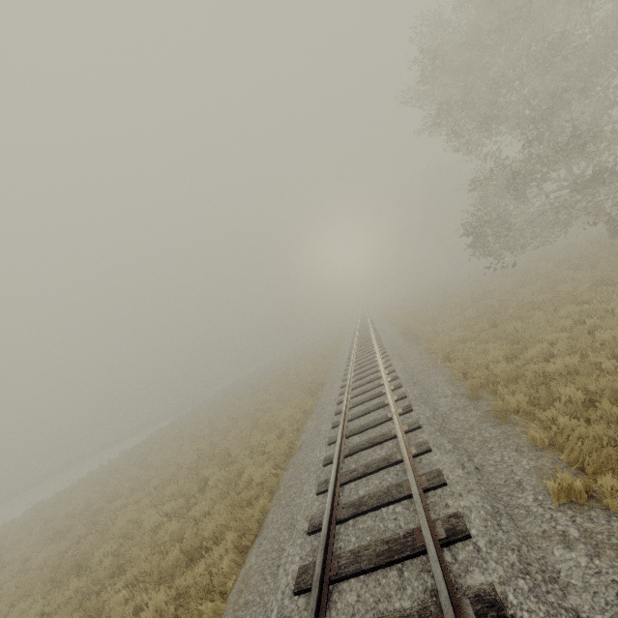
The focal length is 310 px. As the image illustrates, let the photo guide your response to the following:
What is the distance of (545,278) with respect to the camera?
17.4 meters

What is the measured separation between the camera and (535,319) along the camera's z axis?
11594 mm

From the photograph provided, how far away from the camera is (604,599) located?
110 inches

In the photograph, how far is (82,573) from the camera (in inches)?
338

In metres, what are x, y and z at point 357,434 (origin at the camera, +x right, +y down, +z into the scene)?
(1.29, 3.37, 8.28)

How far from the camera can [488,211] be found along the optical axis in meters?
18.7

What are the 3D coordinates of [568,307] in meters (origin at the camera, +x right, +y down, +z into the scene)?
(8.63, -0.05, 10.33)

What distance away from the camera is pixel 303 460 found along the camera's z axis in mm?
8711

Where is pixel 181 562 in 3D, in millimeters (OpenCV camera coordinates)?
(-2803, 5569, 6784)

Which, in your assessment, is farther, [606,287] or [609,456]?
[606,287]

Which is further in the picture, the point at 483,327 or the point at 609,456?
the point at 483,327

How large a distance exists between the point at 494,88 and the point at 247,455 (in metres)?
19.4

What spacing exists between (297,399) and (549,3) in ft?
69.5

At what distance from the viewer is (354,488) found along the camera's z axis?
19.5ft

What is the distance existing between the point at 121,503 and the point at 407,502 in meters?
14.4

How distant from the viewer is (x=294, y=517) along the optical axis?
20.5ft

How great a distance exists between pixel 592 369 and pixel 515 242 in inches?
537

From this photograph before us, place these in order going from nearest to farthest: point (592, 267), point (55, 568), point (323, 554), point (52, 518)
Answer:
point (323, 554)
point (55, 568)
point (592, 267)
point (52, 518)

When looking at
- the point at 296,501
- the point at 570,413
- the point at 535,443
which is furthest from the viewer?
the point at 296,501

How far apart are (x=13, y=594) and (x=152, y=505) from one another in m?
4.08

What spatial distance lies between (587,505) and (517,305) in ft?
45.2

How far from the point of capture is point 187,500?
445 inches
